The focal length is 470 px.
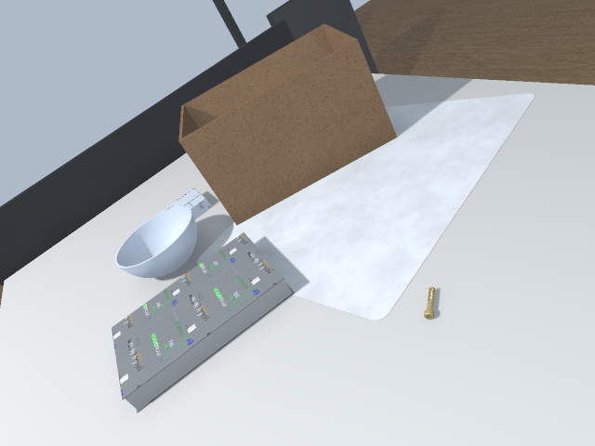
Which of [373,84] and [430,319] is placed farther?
[373,84]

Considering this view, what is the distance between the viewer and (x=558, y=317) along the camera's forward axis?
0.398 metres

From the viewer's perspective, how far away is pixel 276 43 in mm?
1247

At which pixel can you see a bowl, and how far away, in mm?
(157, 241), 828 mm

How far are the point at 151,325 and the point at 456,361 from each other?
392 mm

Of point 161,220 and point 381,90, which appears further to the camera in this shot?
point 381,90

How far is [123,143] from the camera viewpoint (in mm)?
1144

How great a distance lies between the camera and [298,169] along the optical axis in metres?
0.760

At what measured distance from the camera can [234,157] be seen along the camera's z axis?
730 mm

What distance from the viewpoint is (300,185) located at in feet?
2.541

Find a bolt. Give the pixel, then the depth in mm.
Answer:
[429,306], 461 mm

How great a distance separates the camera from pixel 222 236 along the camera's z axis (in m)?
0.781

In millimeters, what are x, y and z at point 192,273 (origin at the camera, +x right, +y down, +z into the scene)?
(-149, 72, 675)

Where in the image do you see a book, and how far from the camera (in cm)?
[194, 319], 58.7 cm

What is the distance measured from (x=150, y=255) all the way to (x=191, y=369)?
0.310 meters

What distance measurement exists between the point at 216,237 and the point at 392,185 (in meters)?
0.308

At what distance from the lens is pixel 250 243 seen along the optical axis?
0.665m

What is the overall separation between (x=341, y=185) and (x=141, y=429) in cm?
42.8

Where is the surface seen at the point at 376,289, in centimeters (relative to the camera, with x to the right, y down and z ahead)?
(8.8, 7.3, 52.2)
